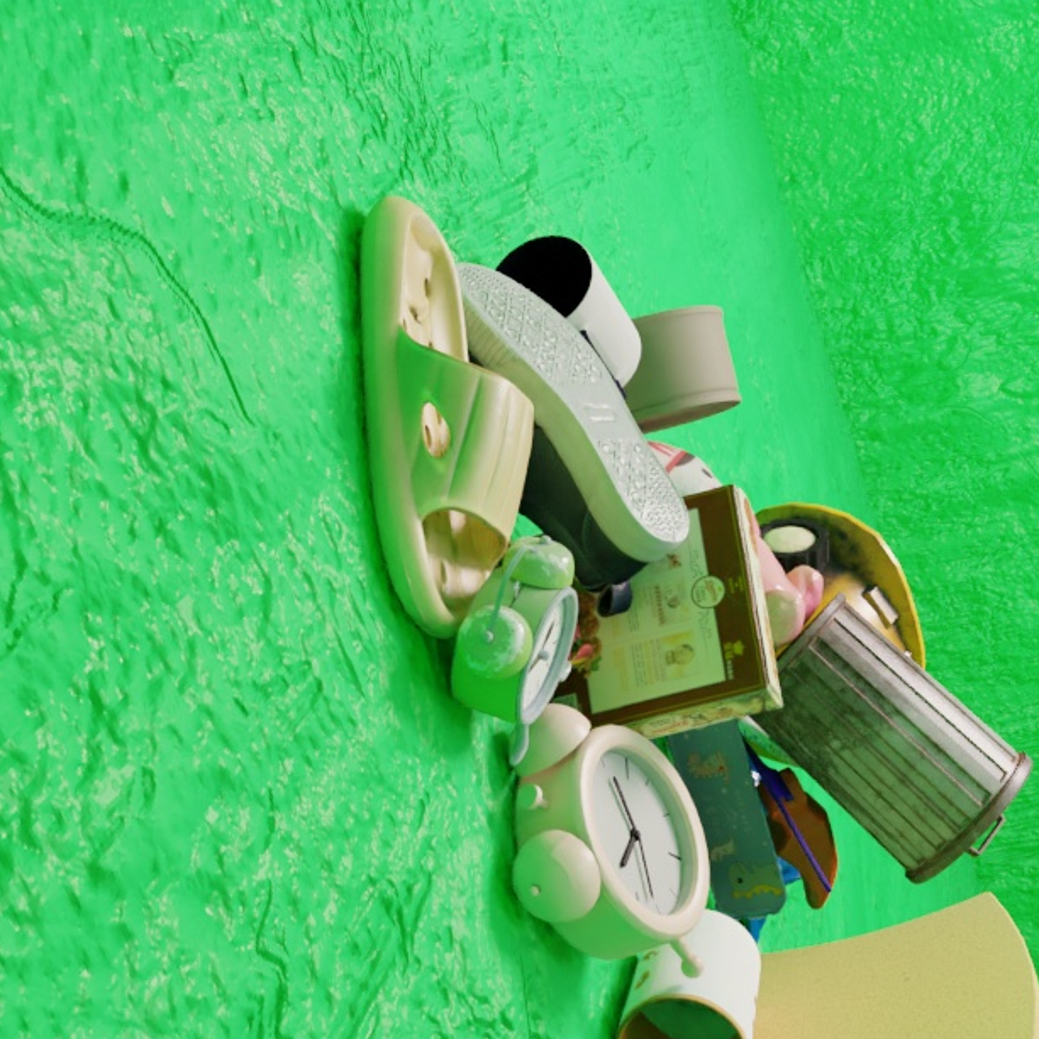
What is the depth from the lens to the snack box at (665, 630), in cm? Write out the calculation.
Edges: (684, 497), (684, 732)
Physical size across the view ≈ 15.0 cm
Size in pixels = 732 - 497 = 235 px
Focal length ≈ 1560 px
Distance = focal length × physical size / size in pixels = 1560 × 15.0 / 235 = 99.6 cm
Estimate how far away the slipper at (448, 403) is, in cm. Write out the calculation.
Edges: (412, 202), (435, 638)
Physical size across the view ≈ 23.9 cm
Size in pixels = √((435 - 412)² + (638 - 202)²) = 437 px
Distance = focal length × physical size / size in pixels = 1560 × 23.9 / 437 = 85.3 cm
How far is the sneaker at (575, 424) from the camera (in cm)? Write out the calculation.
Edges: (458, 262), (631, 578)
Physical size across the view ≈ 22.4 cm
Size in pixels = √((631 - 458)² + (578 - 262)²) = 360 px
Distance = focal length × physical size / size in pixels = 1560 × 22.4 / 360 = 97.1 cm
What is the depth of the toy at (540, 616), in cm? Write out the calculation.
Edges: (521, 538), (537, 716)
Physical size across the view ≈ 10.8 cm
Size in pixels = √((537 - 521)² + (716 - 538)²) = 179 px
Distance = focal length × physical size / size in pixels = 1560 × 10.8 / 179 = 94.1 cm
